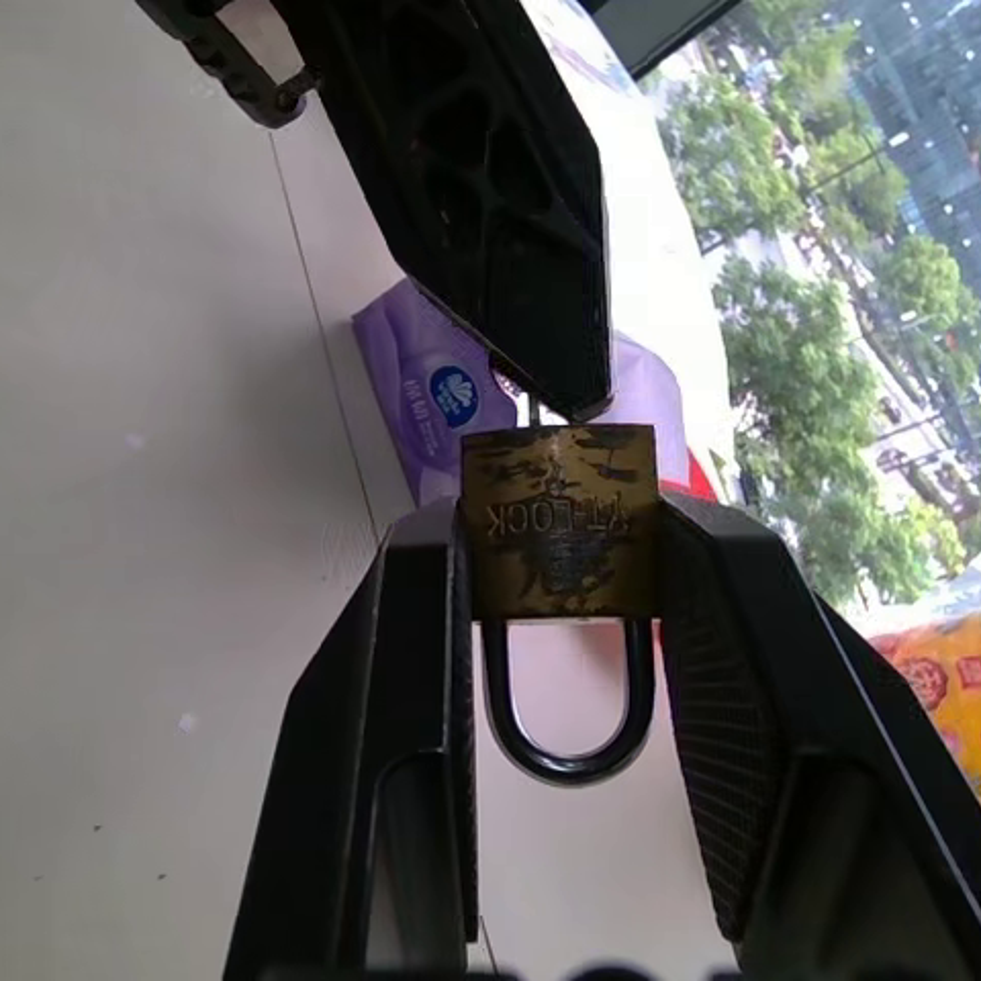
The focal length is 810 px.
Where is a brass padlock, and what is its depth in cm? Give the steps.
Position in the image: (558, 499)
Edge pixels: (561, 428), (561, 616)
Span in pixels = 616 - 428 = 188 px
Physical span ≈ 2.2 cm
Depth = focal length × physical span / span in pixels = 810 × 2.2 / 188 = 9.5 cm
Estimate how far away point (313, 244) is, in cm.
37.7
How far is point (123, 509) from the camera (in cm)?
24.7
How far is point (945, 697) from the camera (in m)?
0.37
